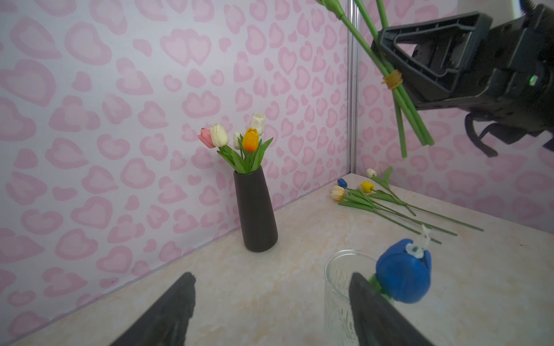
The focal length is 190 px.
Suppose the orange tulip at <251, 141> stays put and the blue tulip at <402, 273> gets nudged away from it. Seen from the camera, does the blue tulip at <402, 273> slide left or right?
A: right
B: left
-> A
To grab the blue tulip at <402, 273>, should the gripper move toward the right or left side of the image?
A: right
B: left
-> A
